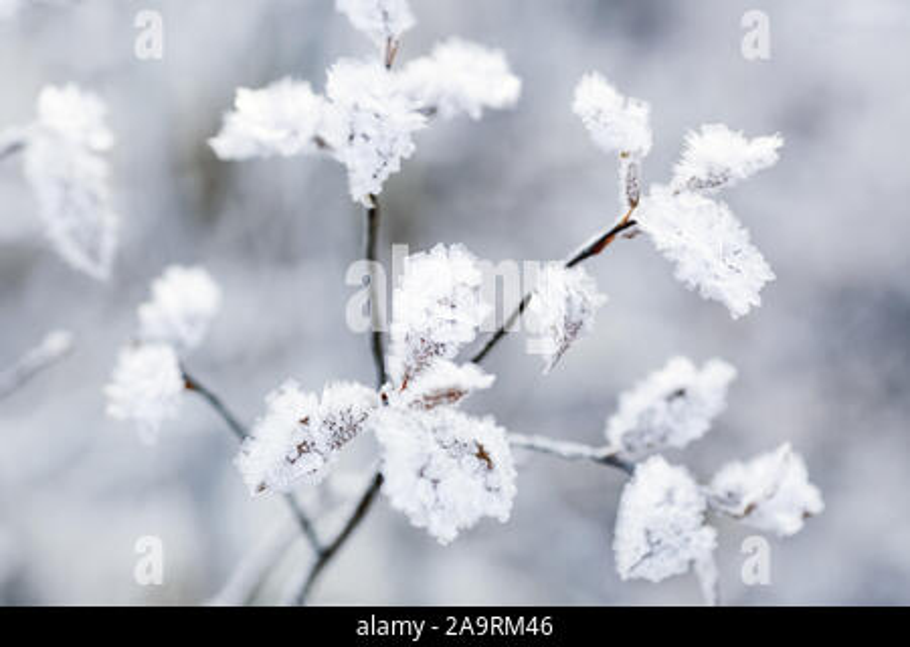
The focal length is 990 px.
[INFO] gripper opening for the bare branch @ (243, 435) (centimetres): 0.2
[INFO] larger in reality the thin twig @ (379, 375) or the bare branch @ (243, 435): thin twig
